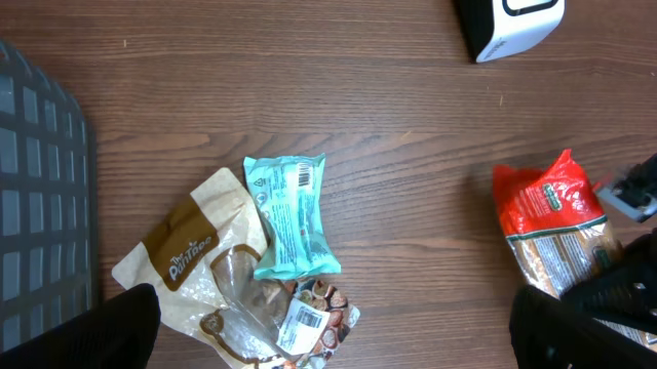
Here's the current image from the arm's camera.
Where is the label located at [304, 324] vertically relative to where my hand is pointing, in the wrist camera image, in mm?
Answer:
177 mm down
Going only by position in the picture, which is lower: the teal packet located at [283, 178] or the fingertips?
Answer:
the fingertips
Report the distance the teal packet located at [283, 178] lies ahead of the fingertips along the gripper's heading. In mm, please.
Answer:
about 233 mm
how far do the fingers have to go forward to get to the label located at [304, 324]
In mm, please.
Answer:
about 147 mm
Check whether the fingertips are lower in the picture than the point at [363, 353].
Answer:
no
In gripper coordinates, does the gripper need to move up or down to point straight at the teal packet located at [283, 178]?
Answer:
down
